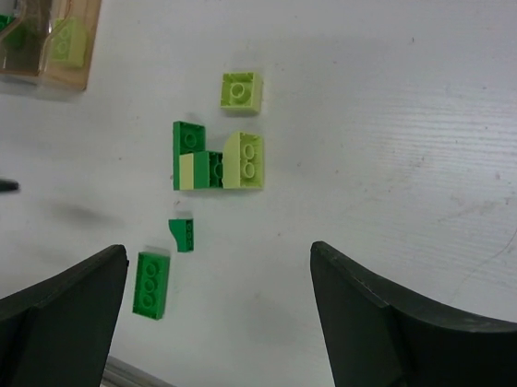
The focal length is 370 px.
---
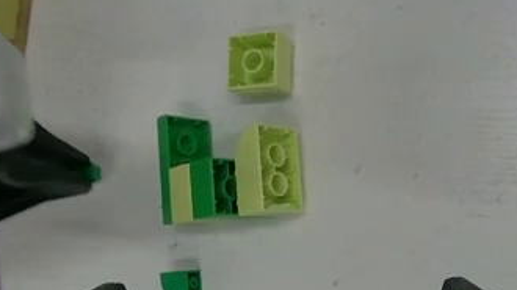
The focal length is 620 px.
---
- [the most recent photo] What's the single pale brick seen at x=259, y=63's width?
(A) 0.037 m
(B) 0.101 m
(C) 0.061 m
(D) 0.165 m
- A
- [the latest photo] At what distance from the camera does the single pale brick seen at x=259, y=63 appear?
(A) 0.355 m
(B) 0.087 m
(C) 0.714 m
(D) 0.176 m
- A
